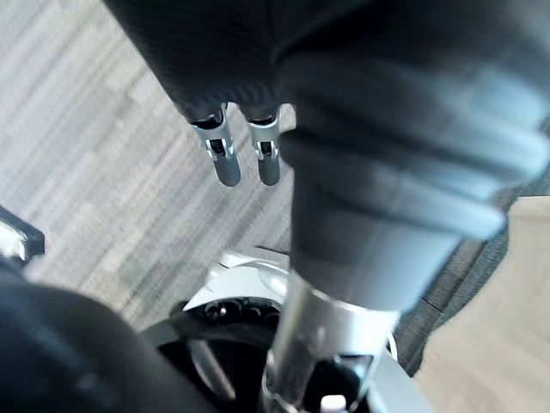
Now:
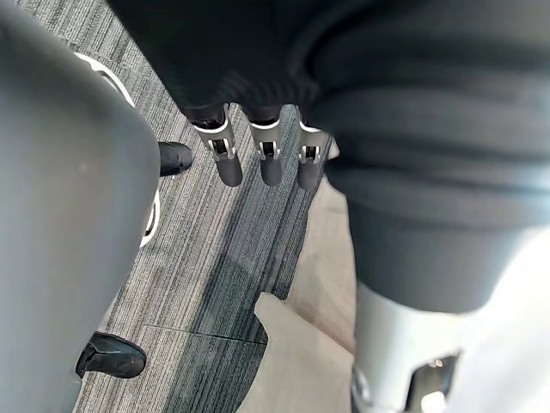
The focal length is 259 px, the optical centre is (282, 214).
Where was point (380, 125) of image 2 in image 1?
on the gripper
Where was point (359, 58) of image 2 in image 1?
on the gripper
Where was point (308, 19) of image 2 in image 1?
on the gripper
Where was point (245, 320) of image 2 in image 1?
hidden
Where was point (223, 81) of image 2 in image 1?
on the gripper
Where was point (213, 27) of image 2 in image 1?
on the gripper
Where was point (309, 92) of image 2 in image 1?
on the gripper
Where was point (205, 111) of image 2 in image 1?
on the gripper
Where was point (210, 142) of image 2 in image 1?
on the gripper
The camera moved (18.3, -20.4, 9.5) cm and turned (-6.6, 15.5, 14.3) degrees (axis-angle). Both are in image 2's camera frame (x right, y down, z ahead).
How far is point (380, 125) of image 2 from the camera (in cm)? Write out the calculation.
Match in image 1: it moves with the camera, so can't triangulate
Depth ≈ 5.1 cm
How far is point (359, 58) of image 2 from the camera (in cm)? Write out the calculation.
Match in image 1: it moves with the camera, so can't triangulate
Depth ≈ 4.9 cm
